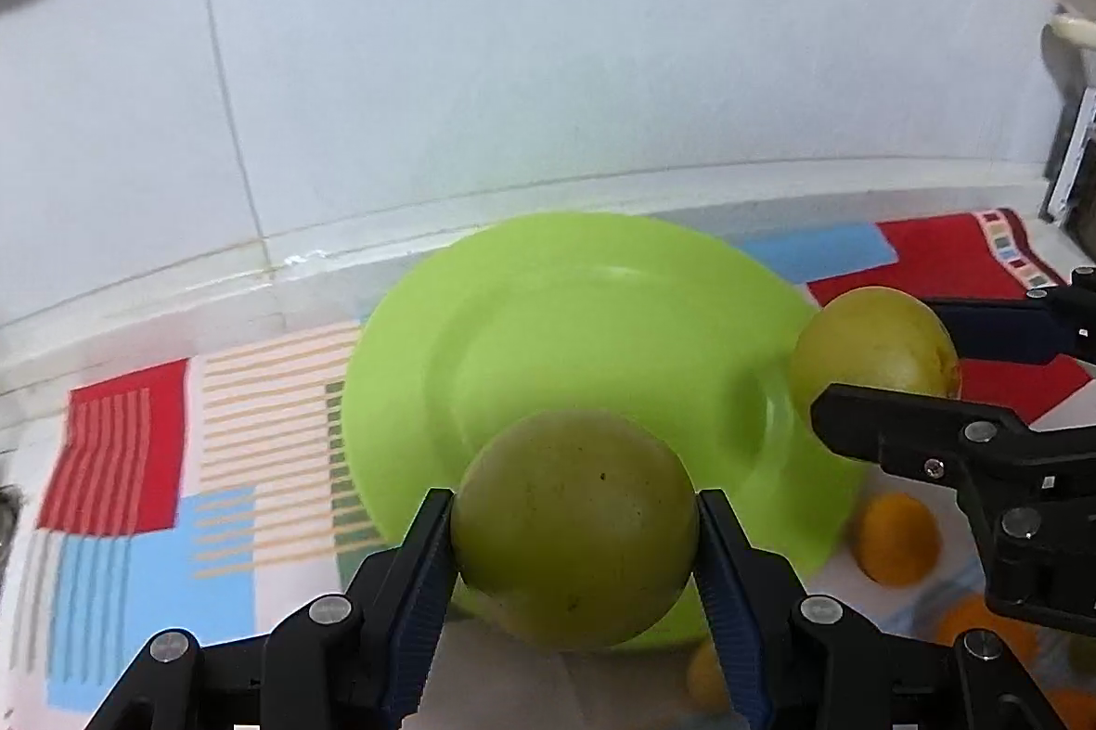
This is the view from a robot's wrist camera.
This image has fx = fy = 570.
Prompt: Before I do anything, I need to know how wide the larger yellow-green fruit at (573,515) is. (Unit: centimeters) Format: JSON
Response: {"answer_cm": 4.5}

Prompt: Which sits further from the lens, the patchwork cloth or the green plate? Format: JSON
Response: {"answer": "green plate"}

